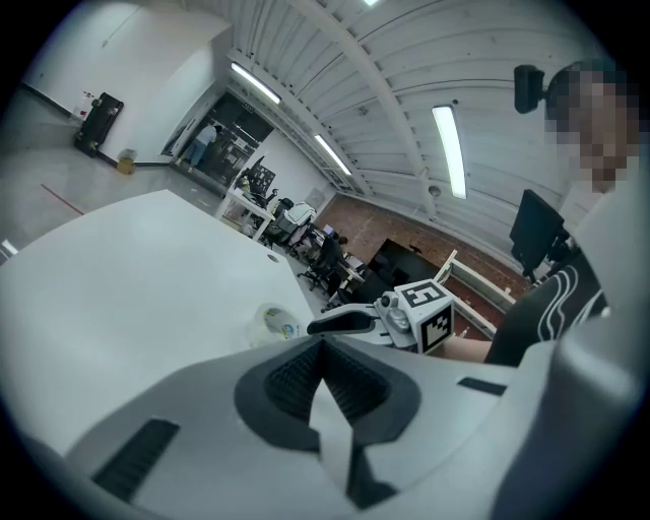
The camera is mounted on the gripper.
What's the as-the-crow-flies distance from the surface at <332, 284> to the surface at <294, 329>? Reply in plain English.
=> Straight line: 9.0 ft.
Work out how far the surface at <411, 277> is from the camera's viewpoint. Reply in plain English.
=> It's roughly 7.2 ft from the lens.
How far off is the surface at <189, 181> from whoever took this picture? Reply in plain English.
=> Its depth is about 9.2 ft.
The surface at <332, 284> — depth? Reply in plain English.
=> Depth: 9.7 ft.
